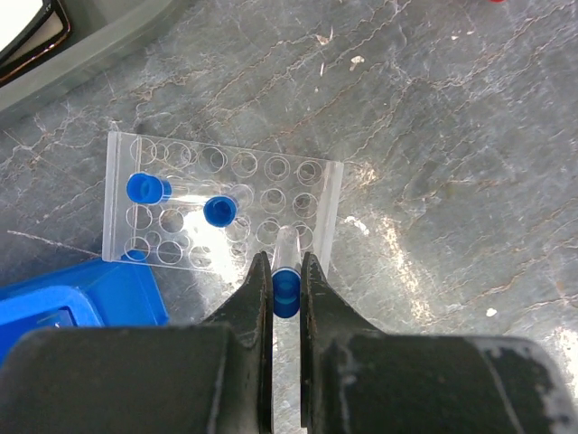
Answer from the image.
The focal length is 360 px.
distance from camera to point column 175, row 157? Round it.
Maybe 23 cm.
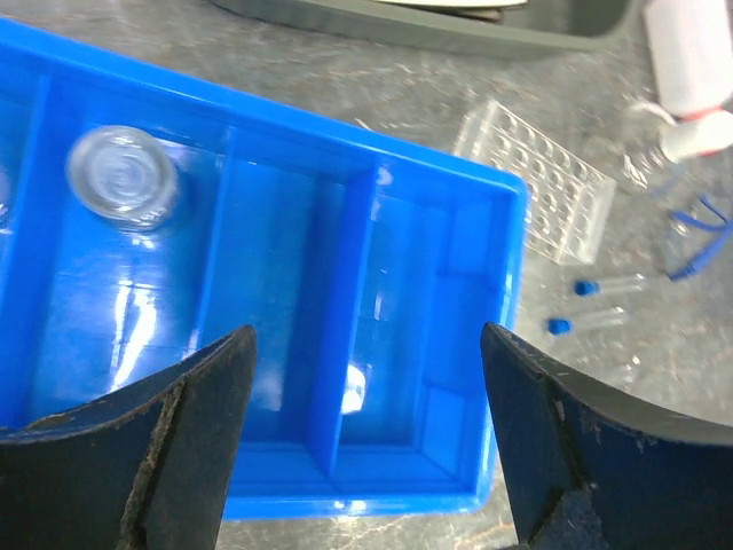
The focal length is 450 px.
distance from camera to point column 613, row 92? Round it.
Maybe 42 cm.
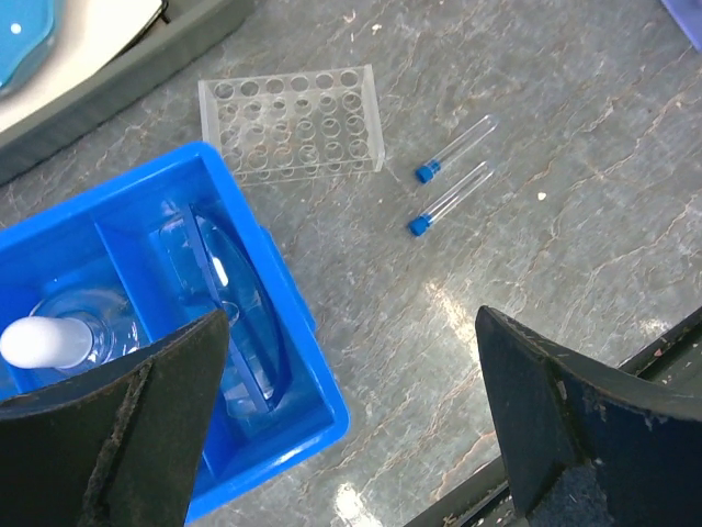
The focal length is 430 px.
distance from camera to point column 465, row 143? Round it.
Maybe 36 cm.
